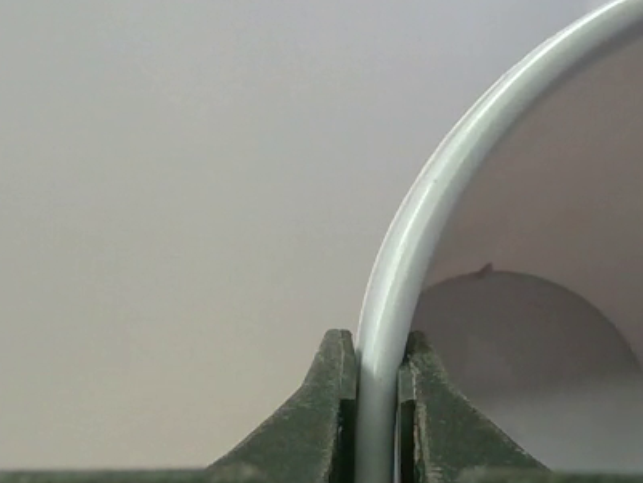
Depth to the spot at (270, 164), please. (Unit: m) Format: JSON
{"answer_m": 0.705}
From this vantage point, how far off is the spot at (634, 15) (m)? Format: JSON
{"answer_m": 0.136}
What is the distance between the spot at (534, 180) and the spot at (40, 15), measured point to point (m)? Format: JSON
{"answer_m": 0.580}
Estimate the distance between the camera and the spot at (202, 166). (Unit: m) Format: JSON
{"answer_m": 0.702}
